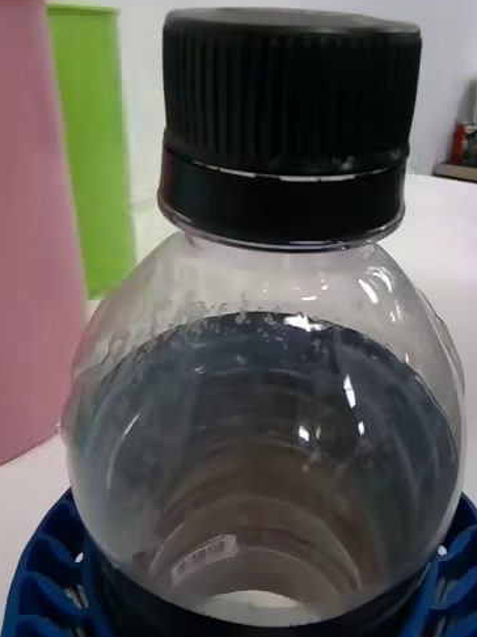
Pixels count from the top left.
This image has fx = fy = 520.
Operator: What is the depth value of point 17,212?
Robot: 9 inches.
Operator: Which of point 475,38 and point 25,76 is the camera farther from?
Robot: Point 475,38.
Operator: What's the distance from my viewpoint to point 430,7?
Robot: 44 inches.
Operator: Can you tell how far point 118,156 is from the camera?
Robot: 17 inches.
